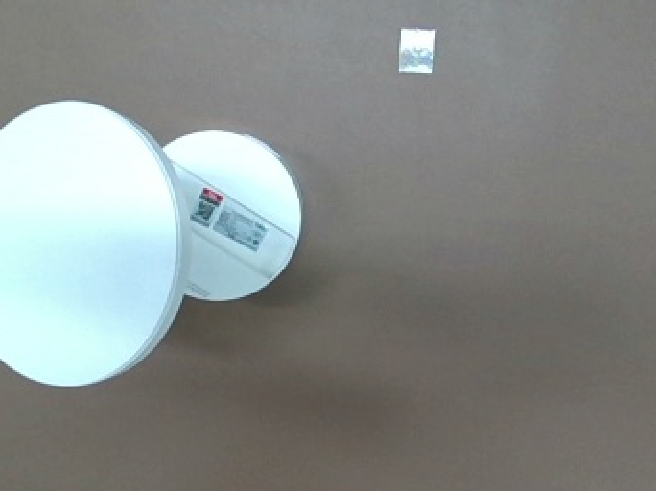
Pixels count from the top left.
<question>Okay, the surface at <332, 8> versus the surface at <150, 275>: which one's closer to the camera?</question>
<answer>the surface at <150, 275></answer>
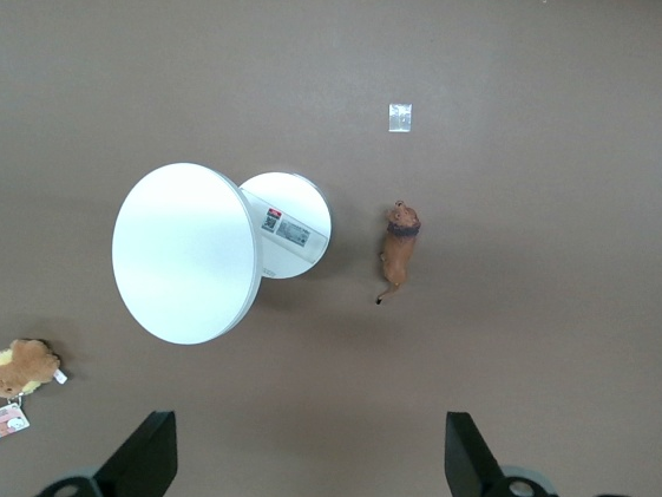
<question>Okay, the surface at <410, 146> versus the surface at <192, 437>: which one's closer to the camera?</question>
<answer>the surface at <410, 146></answer>
